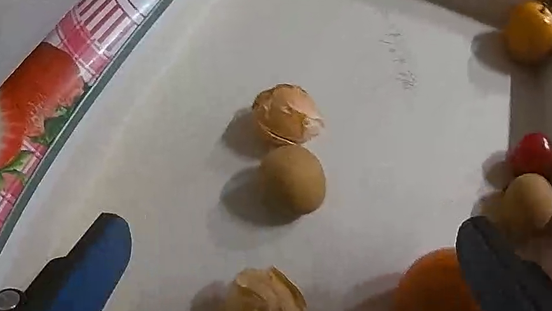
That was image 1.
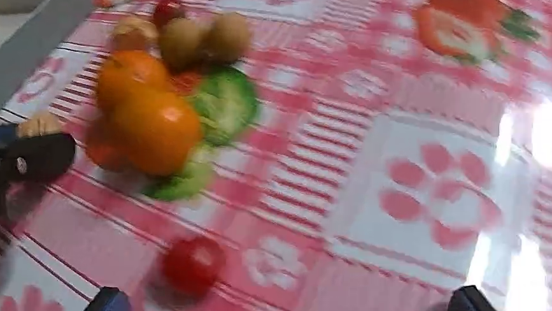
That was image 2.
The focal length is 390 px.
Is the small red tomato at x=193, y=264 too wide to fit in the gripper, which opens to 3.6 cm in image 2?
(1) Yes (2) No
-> (2)
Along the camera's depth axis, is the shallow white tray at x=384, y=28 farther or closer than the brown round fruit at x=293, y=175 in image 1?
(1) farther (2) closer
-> (1)
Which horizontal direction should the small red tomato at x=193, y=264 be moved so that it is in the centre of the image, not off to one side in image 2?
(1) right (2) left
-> (1)
